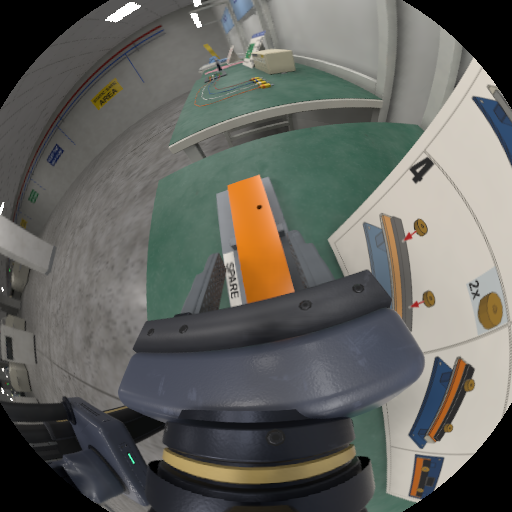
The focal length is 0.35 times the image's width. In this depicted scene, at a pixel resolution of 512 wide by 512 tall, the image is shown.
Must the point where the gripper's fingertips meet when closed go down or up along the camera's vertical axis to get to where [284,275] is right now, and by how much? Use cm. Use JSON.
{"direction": "down", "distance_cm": 2.2}

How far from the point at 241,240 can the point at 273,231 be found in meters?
0.04

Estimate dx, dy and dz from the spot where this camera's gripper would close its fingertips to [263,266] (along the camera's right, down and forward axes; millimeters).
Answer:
(8, 14, 18)

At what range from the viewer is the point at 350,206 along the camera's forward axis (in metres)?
0.20

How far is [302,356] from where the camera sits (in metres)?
0.04

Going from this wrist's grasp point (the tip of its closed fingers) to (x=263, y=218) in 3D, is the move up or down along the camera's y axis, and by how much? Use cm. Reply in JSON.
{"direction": "up", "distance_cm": 3.8}

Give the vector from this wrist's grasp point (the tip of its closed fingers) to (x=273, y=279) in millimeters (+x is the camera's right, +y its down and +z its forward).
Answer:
(17, 26, 11)

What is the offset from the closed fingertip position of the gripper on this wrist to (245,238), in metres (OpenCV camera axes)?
(-0.010, -0.015, 0.034)

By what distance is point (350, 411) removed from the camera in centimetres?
2.8

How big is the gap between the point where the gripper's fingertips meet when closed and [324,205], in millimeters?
121

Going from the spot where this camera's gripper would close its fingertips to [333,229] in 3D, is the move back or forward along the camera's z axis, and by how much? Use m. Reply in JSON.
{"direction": "forward", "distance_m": 0.041}

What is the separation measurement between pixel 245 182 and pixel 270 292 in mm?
146

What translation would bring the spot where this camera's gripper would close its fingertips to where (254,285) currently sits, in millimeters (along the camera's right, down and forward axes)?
(-1, 32, 14)

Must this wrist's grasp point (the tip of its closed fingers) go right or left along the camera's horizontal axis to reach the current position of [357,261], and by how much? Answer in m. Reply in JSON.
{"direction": "right", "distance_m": 0.099}

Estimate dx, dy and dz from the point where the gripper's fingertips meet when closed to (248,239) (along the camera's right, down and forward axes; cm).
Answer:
(-0.7, -1.4, 3.3)

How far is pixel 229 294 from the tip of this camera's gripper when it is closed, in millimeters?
68

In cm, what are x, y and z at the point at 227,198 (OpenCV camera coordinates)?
(-4.1, -8.4, 24.7)

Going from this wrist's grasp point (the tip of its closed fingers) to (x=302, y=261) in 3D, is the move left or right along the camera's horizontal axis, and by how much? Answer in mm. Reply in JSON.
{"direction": "right", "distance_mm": 29}

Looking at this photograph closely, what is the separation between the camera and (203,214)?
253mm

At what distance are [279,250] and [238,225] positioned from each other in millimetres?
57
